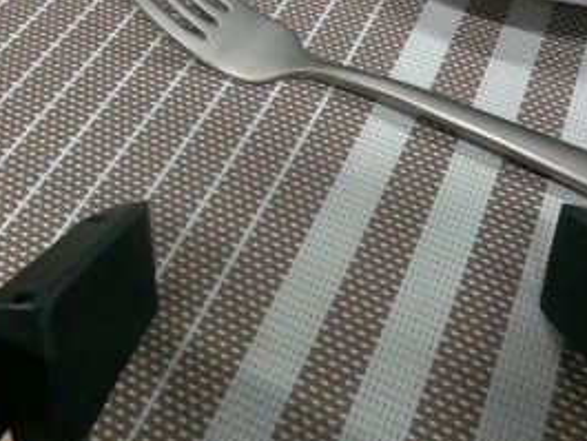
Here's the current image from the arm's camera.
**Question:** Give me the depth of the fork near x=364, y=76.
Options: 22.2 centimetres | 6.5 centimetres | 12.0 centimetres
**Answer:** 12.0 centimetres

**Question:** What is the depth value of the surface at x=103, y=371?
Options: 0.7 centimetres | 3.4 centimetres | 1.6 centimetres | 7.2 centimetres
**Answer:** 7.2 centimetres

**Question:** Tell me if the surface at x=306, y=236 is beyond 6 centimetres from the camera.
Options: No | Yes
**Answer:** Yes

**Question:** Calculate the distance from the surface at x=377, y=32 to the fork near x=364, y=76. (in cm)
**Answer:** 2.1 centimetres

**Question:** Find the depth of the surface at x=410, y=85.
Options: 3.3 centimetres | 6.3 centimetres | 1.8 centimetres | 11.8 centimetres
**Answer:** 11.8 centimetres

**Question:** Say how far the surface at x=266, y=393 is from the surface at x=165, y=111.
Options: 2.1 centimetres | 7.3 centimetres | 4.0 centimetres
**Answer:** 7.3 centimetres

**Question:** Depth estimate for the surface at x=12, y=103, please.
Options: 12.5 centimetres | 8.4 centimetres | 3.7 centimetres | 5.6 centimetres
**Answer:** 12.5 centimetres

